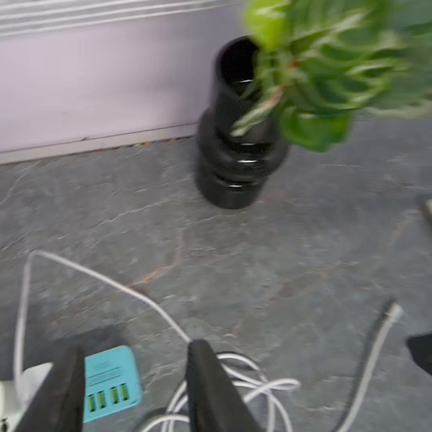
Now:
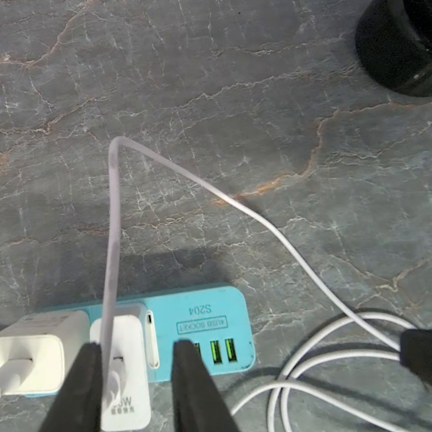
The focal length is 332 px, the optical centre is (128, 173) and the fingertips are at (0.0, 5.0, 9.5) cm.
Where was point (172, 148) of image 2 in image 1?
[88, 257]
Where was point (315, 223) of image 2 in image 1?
[181, 297]
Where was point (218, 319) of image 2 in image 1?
[115, 370]
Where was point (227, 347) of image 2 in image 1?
[122, 390]
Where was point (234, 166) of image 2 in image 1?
[128, 265]
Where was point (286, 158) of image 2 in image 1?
[160, 256]
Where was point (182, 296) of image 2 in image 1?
[90, 358]
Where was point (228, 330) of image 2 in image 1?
[122, 377]
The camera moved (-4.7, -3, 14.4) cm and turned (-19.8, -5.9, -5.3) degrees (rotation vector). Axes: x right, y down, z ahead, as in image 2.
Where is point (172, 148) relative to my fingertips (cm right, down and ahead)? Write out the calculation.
Match in image 1: (88, 257)
Lens distortion: small
Without the rotation = (88, 257) rotated by (19.8, 5.9, 5.3) degrees = (121, 138)
Parallax in x = 121 − 172 = -51 px
Pixels from centre = 121 − 128 = -7 px
Depth = (focal length × move right − pixels from centre × move ahead) ÷ parallax = (332 × (-4.7) − (-7) × 14.4) ÷ (-51) = (-1560.4 − (-100.8)) ÷ (-51) = -1459.6 ÷ (-51) = 28.6 cm
Right of the camera ≈ 3.8 cm
Down from the camera ≈ -2.0 cm
From the fingertips = (right, down, depth) − fingertips = (3.8, -2.0, 28.6) − (0.0, 5.0, 9.5) = (3.8, -7.0, 19.1) cm
Between the fingers? no
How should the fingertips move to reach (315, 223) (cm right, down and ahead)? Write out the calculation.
Match in image 1: (181, 297)
Lens distortion: small
Without the rotation = (181, 297) rotated by (19.8, 5.9, 5.3) degrees = (206, 184)
Parallax in x = 206 − 315 = -109 px
Pixels from centre = 206 − 128 = 78 px
Depth = (focal length × move right − pixels from centre × move ahead) ÷ parallax = (332 × (-4.7) − 78 × 14.4) ÷ (-109) = (-1560.4 − 1123.2) ÷ (-109) = -2683.6 ÷ (-109) = 24.6 cm
Right of the camera ≈ 13.8 cm
Down from the camera ≈ 3.5 cm
From the fingertips = (right, down, depth) − fingertips = (13.8, 3.5, 24.6) − (0.0, 5.0, 9.5) = (13.8, -1.5, 15.1) cm
Between the fingers? no
